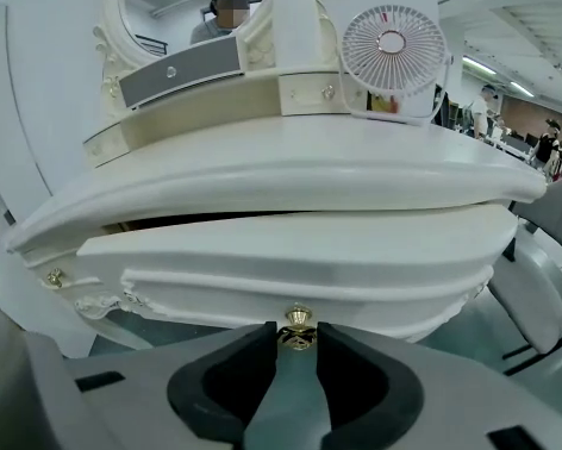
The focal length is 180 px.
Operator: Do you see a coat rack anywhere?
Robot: nope
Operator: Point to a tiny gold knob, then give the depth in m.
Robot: x=299, y=317, 0.11 meters
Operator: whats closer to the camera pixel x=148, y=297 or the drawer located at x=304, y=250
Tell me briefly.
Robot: The drawer located at x=304, y=250 is closer.
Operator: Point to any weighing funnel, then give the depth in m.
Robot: I'd need a view that shows the weighing funnel, and this one doesn't.
